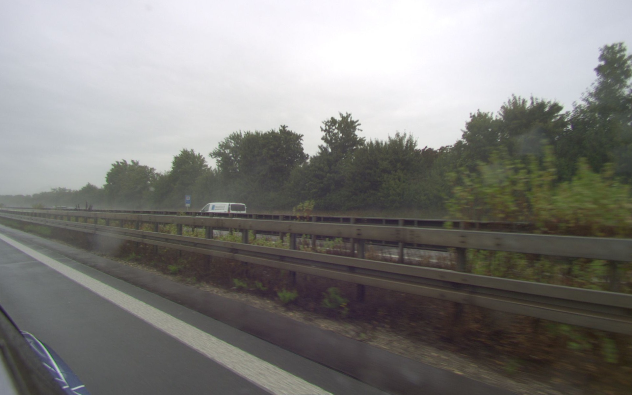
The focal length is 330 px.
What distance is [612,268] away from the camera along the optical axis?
2857 mm

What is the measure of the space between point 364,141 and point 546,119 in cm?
1942

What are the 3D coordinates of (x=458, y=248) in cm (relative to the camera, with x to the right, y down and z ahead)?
(164, 57, 366)

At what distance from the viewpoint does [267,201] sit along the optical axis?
42817 millimetres

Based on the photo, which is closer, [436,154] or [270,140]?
[436,154]

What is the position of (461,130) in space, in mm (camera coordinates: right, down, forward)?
(13708, -5820, 29887)

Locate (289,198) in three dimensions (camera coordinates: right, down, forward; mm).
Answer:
(-2586, 254, 40053)

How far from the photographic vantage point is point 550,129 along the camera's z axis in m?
23.4

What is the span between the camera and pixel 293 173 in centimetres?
4057

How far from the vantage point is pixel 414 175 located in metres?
32.0

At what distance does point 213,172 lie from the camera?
2173 inches

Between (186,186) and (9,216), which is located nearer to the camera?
(9,216)

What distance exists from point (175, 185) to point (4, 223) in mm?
35879

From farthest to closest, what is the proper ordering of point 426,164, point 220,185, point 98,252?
point 220,185 > point 426,164 > point 98,252

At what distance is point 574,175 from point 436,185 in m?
9.61

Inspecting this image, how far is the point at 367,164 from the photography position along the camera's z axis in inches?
1296

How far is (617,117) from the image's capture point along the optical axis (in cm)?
2291

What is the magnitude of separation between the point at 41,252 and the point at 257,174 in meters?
35.8

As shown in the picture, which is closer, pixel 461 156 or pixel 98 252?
pixel 98 252

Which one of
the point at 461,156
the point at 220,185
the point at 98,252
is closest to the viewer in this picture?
the point at 98,252

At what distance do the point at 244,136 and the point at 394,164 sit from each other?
27212mm

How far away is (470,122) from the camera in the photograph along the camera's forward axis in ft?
89.3

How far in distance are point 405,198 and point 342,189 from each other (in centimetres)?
856
